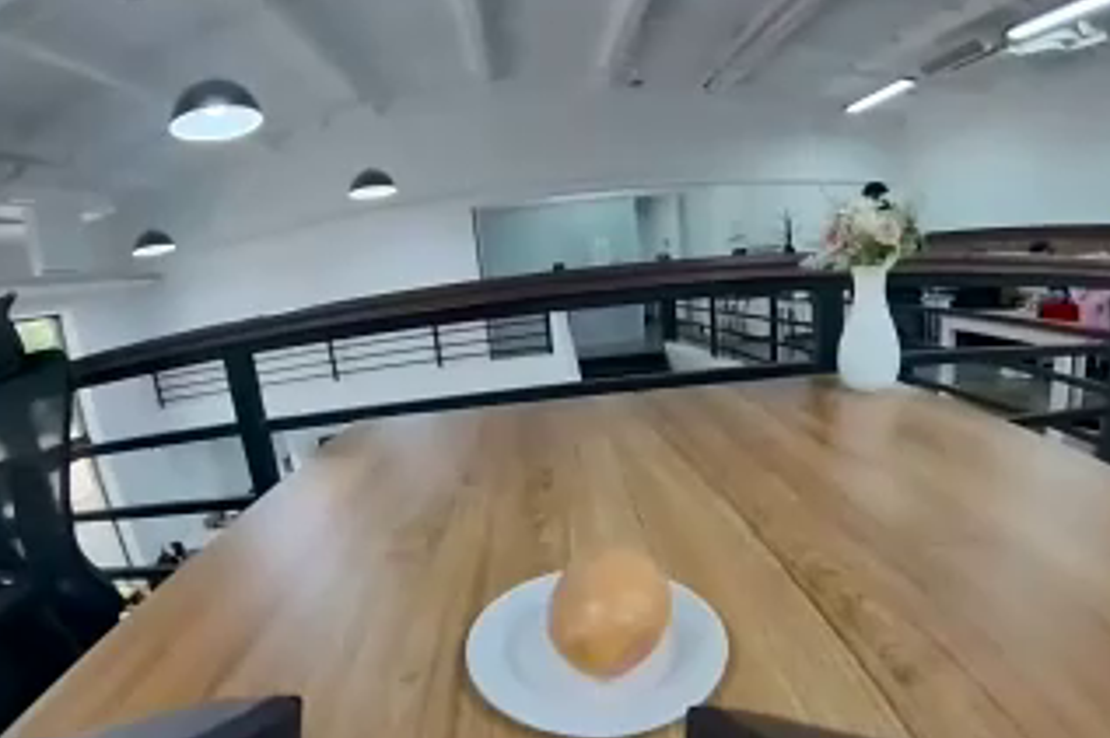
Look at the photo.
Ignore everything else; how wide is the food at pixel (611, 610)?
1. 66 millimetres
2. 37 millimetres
1. 66 millimetres
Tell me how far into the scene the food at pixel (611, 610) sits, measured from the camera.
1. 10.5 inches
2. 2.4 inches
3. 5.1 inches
1. 10.5 inches
